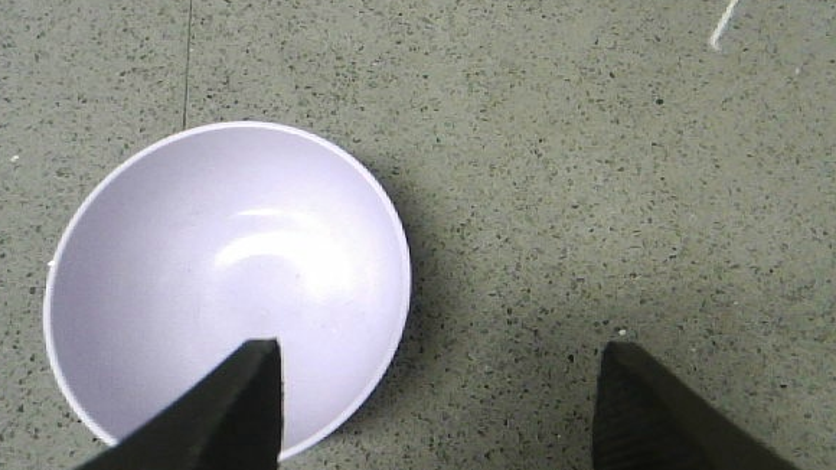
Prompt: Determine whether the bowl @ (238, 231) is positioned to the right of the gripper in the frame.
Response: No.

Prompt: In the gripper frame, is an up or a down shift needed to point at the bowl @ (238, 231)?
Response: Down.

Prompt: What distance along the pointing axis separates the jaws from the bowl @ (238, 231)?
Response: 18.8cm.

